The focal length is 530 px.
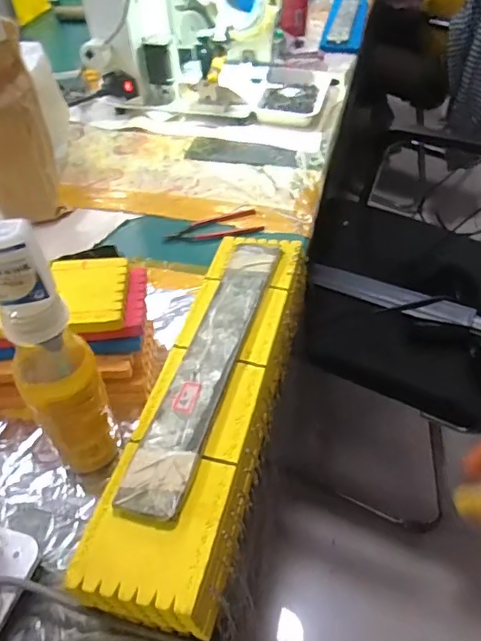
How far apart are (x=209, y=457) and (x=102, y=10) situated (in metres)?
0.72

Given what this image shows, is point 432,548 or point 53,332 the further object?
point 432,548

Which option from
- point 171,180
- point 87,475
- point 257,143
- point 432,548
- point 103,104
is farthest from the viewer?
point 432,548

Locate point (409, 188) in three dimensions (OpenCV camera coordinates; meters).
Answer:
(0.703, -0.548, 2.200)

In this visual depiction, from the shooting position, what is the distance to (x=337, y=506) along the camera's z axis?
1.17 metres

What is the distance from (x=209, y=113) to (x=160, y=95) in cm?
9.1

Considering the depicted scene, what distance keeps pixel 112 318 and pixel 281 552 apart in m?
0.84

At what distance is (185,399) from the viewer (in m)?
0.38

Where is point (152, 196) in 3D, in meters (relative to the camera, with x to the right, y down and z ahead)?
(-0.118, -0.165, 0.719)

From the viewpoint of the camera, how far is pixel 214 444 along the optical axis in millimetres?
360

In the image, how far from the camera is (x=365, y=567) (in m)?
1.09

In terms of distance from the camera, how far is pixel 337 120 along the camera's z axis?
90.8 centimetres

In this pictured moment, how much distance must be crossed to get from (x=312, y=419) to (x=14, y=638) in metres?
0.92

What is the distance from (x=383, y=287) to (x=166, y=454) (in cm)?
48.7

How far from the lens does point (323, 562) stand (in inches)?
43.01

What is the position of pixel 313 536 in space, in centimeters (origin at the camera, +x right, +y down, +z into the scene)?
(15.8, 46.8, 112.1)

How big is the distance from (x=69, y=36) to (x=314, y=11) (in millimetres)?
609

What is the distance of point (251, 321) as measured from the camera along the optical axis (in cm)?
44.5

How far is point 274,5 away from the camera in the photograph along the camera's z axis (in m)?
0.85

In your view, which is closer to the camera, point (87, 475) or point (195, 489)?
point (195, 489)

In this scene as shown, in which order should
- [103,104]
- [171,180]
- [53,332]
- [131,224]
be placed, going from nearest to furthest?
[53,332], [131,224], [171,180], [103,104]

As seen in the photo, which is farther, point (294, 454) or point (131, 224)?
point (294, 454)

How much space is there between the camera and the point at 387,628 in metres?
1.03
